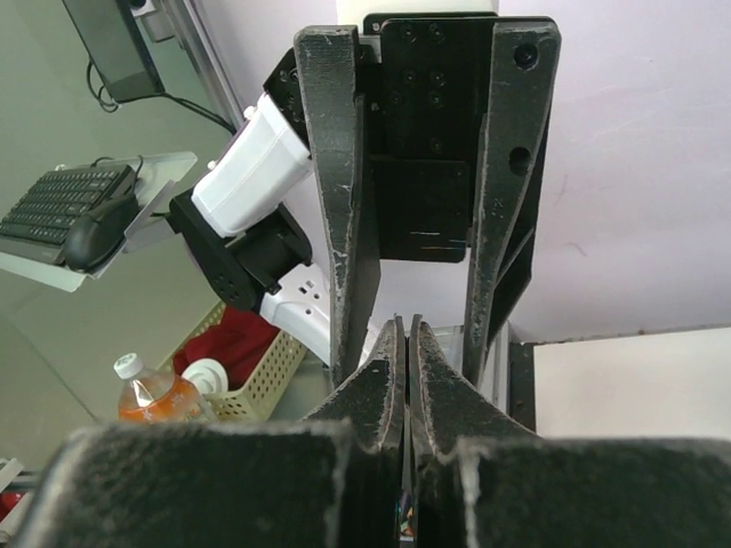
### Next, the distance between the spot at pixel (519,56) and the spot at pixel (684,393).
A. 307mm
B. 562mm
B.

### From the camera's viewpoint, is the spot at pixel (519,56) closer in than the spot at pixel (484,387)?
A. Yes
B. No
A.

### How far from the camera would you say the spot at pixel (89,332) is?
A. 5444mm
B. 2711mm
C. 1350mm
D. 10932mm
C.

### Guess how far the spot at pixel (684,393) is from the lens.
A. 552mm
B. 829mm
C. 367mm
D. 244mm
A.

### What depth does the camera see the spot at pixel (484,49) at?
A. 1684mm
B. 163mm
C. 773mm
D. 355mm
B.

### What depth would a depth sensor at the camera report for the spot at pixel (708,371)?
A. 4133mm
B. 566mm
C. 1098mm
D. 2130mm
B.

